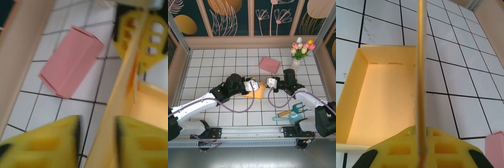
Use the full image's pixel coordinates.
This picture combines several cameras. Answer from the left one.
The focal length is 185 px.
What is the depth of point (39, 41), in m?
0.629
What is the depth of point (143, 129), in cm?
7.5
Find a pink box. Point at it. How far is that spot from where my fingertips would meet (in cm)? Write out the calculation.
Where the fingertips would meet: at (98, 124), depth ≈ 9.4 cm
Pink box: at (71, 60), depth ≈ 41.6 cm
Ahead = object depth − fingertip depth = 41.6 − 9.4 = 32.2 cm
Right of the fingertips ≈ -5.7 cm
Down from the fingertips ≈ -2.6 cm
Straight-line distance = √(ahead² + right² + down²) = √(32.2² + (-5.7)² + (-2.6)²) = 32.8 cm
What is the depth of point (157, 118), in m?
0.275
